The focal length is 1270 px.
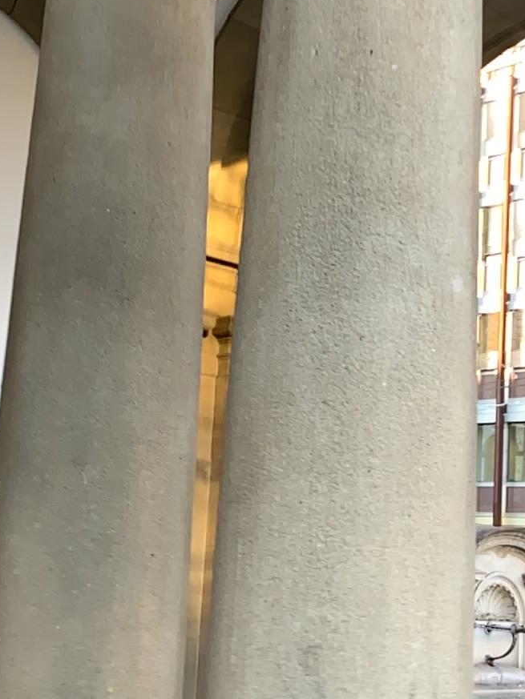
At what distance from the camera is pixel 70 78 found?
2.49 m

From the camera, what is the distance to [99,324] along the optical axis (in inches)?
94.5

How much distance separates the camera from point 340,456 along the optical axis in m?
1.85

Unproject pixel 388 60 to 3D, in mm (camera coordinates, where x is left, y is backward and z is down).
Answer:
(-193, -1964, -444)

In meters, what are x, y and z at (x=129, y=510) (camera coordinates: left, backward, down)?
(0.25, -2.36, 0.30)

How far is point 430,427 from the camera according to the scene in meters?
1.86

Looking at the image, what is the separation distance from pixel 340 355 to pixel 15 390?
78cm

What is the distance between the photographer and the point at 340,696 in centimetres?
179

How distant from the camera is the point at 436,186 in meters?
1.93

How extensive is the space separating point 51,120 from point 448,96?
85 cm

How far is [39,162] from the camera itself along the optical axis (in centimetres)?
248

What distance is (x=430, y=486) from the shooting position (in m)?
1.85

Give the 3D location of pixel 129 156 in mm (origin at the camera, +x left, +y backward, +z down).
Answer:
(258, -2473, -376)

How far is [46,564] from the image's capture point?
2311 mm
